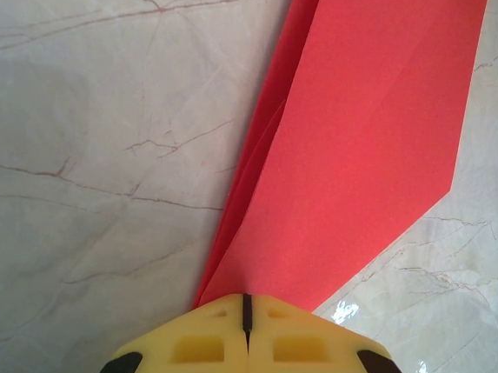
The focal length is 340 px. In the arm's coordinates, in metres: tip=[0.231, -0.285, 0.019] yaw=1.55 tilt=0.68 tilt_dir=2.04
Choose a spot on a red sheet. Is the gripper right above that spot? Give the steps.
Red sheet: at (349, 151)
Where the gripper would land: (241, 309)
Error right in the image ≈ 0.040 m
Error up in the image ≈ 0.043 m
Image right, in the arm's axes = (cos(yaw), sin(yaw)) = (cos(1.55), sin(1.55)) = (0.021, 1.000)
Image up, in the arm's axes = (-sin(yaw), cos(yaw)) = (-1.000, 0.021)
Move = error right · image right + error up · image up = 0.040 · (0.021, 1.000) + 0.043 · (-1.000, 0.021) = (-0.042, 0.041) m
Target = tip + move = (0.231, -0.285) + (-0.042, 0.041) = (0.189, -0.244) m
Length of the move = √((-0.042)² + 0.041²) = 0.059 m
Lined up (within 0.02 m)? 0.059 ≥ 0.02, so no
